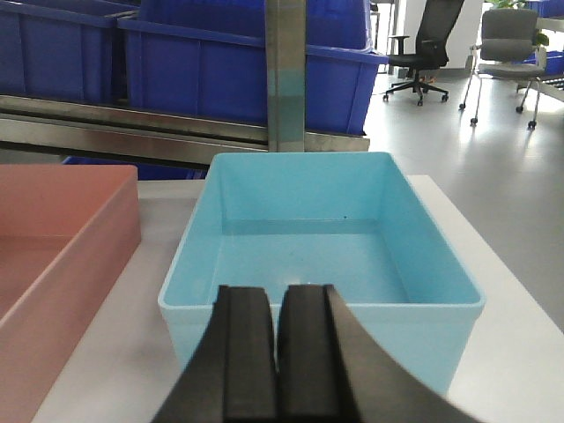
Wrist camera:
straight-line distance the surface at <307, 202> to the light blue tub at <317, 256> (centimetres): 9.0
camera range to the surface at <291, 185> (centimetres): 58.4
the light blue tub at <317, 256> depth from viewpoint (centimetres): 53.5
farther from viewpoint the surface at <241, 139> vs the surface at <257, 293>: surface at <241, 139>
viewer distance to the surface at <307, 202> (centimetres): 59.6
